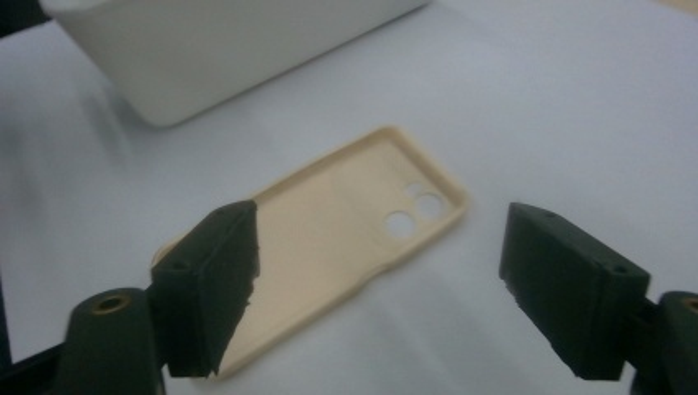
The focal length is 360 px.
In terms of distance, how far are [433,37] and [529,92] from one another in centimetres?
9.0

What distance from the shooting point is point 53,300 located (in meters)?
0.20

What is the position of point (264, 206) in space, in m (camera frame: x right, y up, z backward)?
(-0.050, -0.005, -0.216)

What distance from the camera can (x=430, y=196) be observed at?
0.21m

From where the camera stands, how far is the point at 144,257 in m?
0.20

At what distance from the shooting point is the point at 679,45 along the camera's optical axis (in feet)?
0.85

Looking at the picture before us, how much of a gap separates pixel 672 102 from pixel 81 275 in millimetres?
379

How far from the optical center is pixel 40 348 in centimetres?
18.3

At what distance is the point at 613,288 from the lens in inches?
2.54

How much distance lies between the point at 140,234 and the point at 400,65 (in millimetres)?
214

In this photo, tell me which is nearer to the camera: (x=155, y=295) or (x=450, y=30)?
(x=155, y=295)

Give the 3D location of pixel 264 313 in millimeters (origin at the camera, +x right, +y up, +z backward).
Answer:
(-43, -59, -182)

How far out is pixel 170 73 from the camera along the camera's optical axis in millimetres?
226

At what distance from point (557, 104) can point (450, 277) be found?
14.7 centimetres

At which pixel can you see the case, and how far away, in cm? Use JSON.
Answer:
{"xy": [330, 239], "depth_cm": 20.0}

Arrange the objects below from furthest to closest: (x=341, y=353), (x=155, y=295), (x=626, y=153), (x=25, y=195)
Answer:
(x=25, y=195) > (x=626, y=153) > (x=341, y=353) > (x=155, y=295)

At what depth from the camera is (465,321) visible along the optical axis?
0.563 feet

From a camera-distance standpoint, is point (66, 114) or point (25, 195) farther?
point (66, 114)
